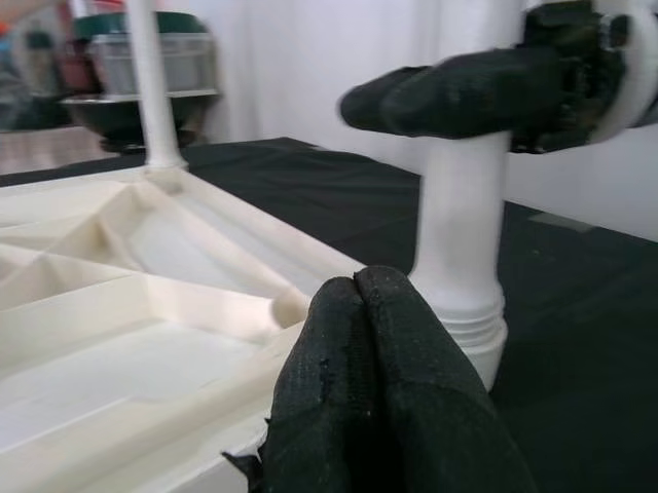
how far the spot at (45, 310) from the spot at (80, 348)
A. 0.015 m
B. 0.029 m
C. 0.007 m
B. 0.029 m
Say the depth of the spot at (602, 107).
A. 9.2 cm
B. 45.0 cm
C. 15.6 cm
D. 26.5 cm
C. 15.6 cm
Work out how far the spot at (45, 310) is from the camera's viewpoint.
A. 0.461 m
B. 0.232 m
B. 0.232 m
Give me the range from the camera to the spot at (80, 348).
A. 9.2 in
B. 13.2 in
A. 9.2 in
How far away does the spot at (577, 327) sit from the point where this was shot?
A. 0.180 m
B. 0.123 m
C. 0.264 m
C. 0.264 m
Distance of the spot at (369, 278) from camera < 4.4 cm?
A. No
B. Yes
A. No
